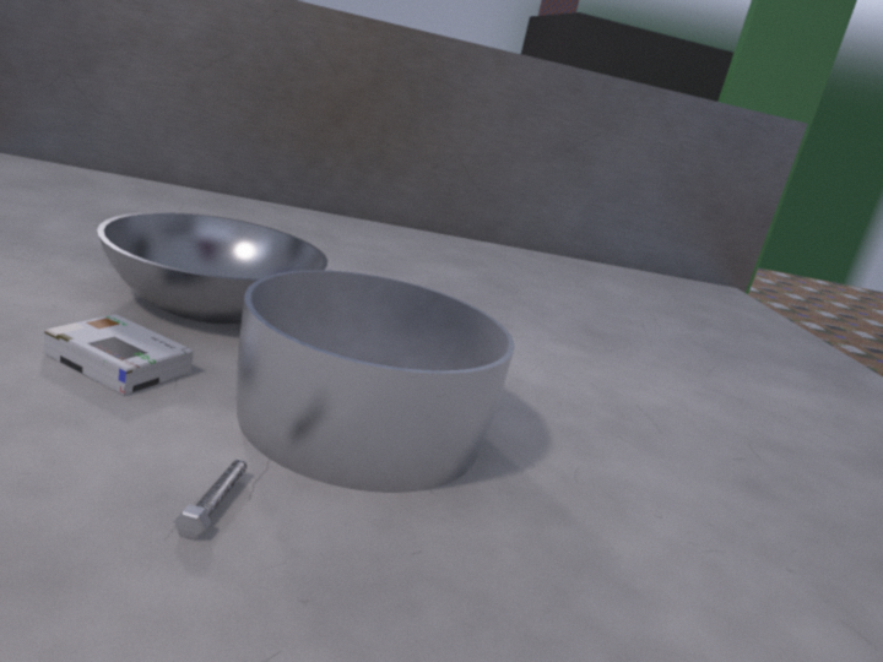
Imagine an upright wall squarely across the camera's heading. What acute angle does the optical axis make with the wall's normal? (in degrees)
19
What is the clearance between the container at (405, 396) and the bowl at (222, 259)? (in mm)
29
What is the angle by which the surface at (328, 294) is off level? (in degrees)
89
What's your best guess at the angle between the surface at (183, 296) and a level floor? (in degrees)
57
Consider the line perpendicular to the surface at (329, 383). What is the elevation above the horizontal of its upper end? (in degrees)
1
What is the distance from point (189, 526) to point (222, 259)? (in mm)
269
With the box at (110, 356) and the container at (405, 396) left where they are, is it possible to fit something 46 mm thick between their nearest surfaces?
no
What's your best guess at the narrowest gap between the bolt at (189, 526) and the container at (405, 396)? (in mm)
16
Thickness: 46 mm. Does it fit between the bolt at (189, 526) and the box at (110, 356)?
yes
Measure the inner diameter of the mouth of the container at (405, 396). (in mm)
113
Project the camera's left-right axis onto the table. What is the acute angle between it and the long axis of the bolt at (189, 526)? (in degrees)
82
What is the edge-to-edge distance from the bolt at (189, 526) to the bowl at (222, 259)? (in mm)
124
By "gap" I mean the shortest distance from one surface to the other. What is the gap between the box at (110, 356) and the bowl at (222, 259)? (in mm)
23
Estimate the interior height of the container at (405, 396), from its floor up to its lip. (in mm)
48
